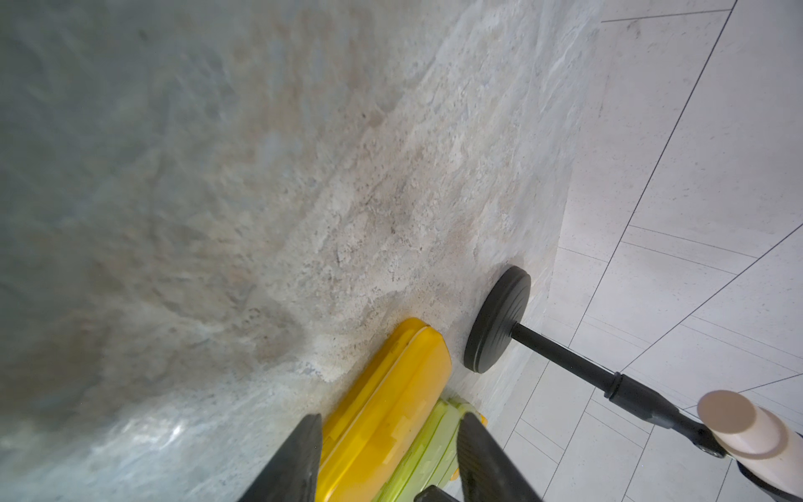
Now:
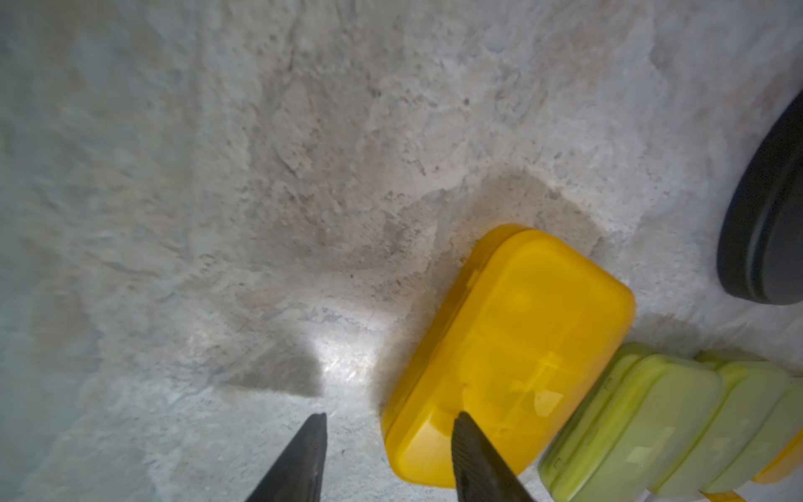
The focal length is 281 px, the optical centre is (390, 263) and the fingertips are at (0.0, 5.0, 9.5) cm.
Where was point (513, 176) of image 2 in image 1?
[422, 291]
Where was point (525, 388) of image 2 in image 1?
[404, 422]
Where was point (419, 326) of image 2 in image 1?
[351, 379]
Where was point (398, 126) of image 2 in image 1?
[393, 252]
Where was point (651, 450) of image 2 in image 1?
[431, 463]
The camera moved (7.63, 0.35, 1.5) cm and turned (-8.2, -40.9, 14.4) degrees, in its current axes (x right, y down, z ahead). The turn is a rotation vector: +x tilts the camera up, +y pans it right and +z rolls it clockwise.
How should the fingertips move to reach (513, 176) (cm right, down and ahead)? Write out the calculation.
Same point in image 1: (422, 291)
Lens distortion: small
Without the rotation = (422, 291) rotated by (8.2, 40.9, -14.4) degrees = (697, 205)
Disparity in x = 697 − 513 = 184 px
Pixels from centre = 697 − 390 = 307 px
Depth = (focal length × move right − pixels from centre × move ahead) / disparity = (281 × 7.63 − 307 × 1.5) / 184 = (2144.03 − 460.5) / 184 = 1683.53 / 184 = 9.1 cm
Right of the camera = (x − centre x) × depth / focal length = (513 − 390) × 9.1 / 281 = 4.0 cm
Down from the camera = (y − centre y) × depth / focal length = (176 − 263) × 9.1 / 281 = -2.8 cm
Offset = (right, down, depth) − fingertips = (4.0, -2.8, 9.1) − (0.0, 5.0, 9.5) = (4.0, -7.8, -0.4) cm
Between the fingers? no
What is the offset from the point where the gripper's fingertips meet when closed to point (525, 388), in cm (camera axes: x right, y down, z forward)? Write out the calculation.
Same point in image 1: (404, 422)
Lens distortion: small
Without the rotation = (404, 422) rotated by (8.2, 40.9, -14.4) degrees = (702, 384)
Disparity in x = 702 − 525 = 177 px
Pixels from centre = 702 − 390 = 312 px
Depth = (focal length × move right − pixels from centre × move ahead) / disparity = (281 × 7.63 − 312 × 1.5) / 177 = (2144.03 − 468) / 177 = 1676.03 / 177 = 9.5 cm
Right of the camera ≈ 4.6 cm
Down from the camera ≈ 3.9 cm
Offset = (right, down, depth) − fingertips = (4.6, 3.9, 9.5) − (0.0, 5.0, 9.5) = (4.6, -1.1, 0.0) cm
Between the fingers? maybe
